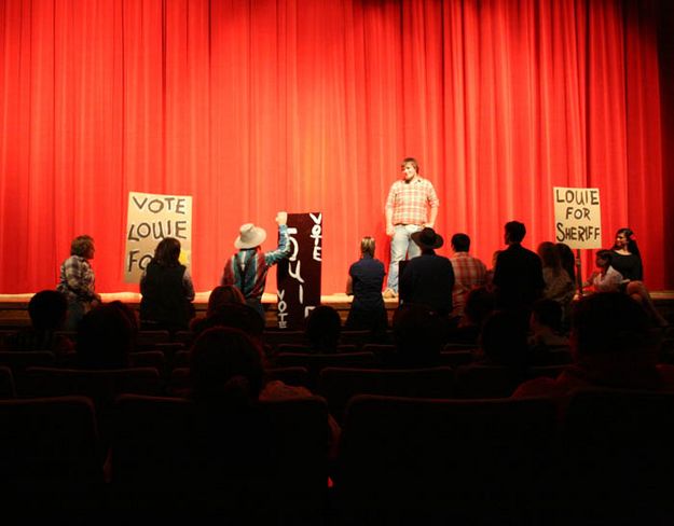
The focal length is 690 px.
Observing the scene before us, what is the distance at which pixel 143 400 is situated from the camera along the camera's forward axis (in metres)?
1.74

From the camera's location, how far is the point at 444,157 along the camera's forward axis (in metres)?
9.94

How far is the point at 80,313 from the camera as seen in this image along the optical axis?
588 centimetres

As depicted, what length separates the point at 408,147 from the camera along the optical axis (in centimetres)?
974

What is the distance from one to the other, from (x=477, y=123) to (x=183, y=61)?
4.14 metres

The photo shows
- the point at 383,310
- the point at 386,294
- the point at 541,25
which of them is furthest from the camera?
the point at 541,25

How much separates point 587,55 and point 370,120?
11.7 feet

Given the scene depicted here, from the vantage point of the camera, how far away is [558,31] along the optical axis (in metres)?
10.2

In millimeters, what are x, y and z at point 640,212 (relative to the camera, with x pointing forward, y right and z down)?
(10375, 4541, -752)

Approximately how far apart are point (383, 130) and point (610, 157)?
350cm

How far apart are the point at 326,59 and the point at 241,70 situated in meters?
1.17

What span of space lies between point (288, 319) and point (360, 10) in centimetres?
517

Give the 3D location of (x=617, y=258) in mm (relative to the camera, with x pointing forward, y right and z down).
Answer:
(7207, 2919, -51)

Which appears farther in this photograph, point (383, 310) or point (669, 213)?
point (669, 213)

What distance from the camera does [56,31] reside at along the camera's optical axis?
8.77 meters

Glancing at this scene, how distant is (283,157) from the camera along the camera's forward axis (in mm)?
9391

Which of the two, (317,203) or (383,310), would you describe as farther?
(317,203)

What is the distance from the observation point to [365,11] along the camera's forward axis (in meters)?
9.65

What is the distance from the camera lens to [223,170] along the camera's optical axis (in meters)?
9.26

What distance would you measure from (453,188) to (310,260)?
402cm

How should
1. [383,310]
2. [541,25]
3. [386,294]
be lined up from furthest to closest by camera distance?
[541,25] → [386,294] → [383,310]

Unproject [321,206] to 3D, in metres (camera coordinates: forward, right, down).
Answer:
(9.47, -0.21, -0.77)
